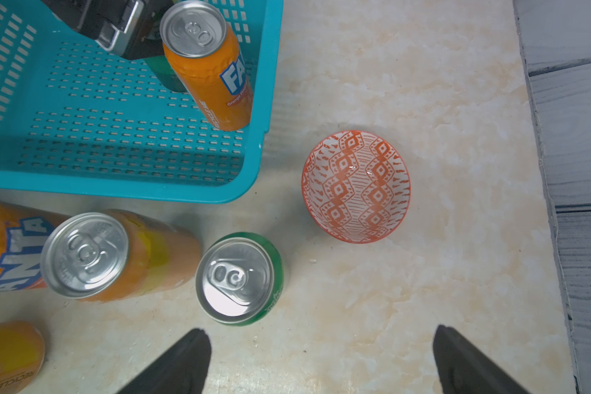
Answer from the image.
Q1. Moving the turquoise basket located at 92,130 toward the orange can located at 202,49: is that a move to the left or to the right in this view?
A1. Right

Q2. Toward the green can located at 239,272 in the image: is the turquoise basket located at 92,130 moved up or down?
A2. Down

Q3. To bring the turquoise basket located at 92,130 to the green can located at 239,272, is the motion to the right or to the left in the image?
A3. Right

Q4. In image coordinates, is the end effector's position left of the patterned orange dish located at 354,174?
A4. Yes

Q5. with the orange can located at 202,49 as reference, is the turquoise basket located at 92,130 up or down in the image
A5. Down

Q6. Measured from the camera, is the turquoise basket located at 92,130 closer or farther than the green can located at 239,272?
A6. Farther

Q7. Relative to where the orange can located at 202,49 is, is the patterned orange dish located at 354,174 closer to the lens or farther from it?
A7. Farther

